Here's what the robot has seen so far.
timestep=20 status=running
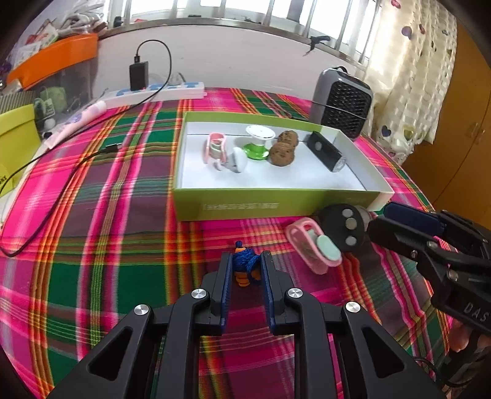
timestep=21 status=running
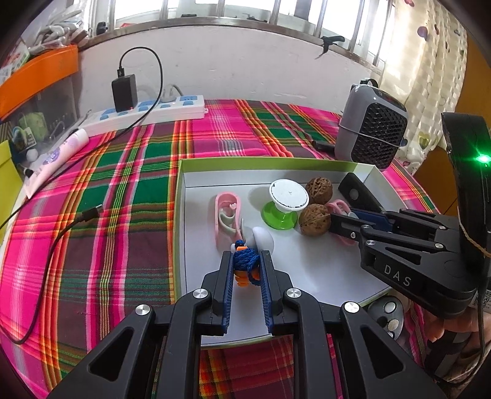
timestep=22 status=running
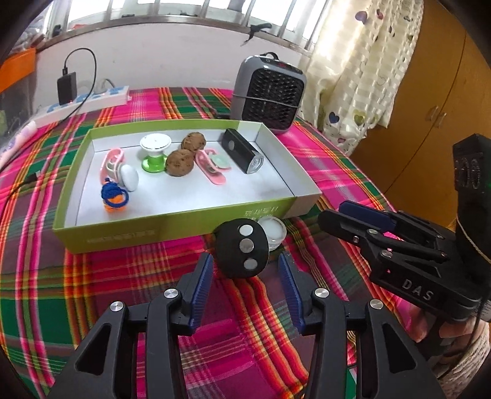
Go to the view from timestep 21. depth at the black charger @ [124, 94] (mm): 236
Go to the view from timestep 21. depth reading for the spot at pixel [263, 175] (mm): 189
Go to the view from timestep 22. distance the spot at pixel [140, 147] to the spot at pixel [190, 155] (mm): 82
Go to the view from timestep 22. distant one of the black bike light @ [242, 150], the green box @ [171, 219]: black bike light
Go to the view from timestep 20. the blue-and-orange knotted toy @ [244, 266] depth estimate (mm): 115
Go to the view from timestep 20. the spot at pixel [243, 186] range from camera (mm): 185
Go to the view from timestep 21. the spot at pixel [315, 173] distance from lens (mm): 202
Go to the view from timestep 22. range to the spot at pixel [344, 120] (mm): 650
